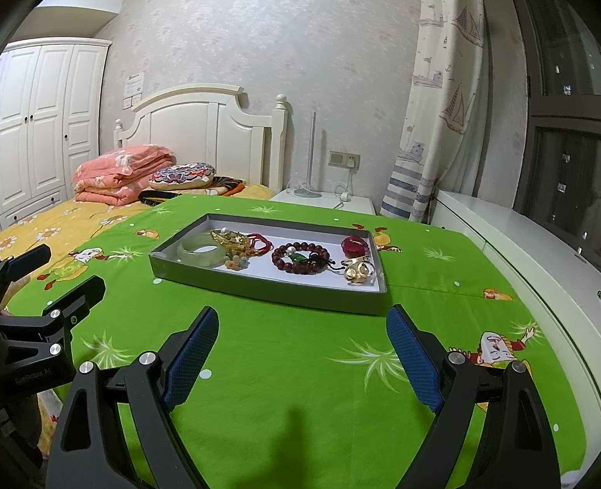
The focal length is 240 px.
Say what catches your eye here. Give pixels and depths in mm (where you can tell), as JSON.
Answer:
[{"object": "round dark red bead bracelet", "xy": [300, 258]}, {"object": "shiny gold knot-like ornament", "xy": [357, 271], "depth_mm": 295}, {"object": "glossy red pendant", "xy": [353, 245], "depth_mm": 348}, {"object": "shallow rectangular grey tray", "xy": [270, 291], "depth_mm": 248}, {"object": "bright green cartoon-print cloth", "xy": [301, 363], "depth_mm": 186}]

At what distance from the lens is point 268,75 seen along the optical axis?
3.737ft

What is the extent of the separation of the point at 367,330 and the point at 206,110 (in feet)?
5.054

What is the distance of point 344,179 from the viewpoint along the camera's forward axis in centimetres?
131.4

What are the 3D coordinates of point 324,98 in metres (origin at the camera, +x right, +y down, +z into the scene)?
(0.128, -0.803, 1.144)

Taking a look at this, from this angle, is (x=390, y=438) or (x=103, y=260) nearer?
(x=390, y=438)

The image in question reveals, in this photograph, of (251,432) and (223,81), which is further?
(223,81)

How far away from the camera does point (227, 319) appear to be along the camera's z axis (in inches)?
8.88

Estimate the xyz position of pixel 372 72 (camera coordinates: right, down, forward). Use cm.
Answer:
(38.8, -93.5, 102.0)

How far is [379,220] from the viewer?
53.0 centimetres

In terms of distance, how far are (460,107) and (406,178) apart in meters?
0.410

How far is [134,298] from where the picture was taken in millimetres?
231

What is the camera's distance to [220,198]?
608 mm

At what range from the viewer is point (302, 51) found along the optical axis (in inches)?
40.94

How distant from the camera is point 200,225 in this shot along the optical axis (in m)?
0.385

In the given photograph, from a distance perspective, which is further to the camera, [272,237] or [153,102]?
[153,102]

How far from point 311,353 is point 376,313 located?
0.088 meters

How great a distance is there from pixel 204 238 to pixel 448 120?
800mm
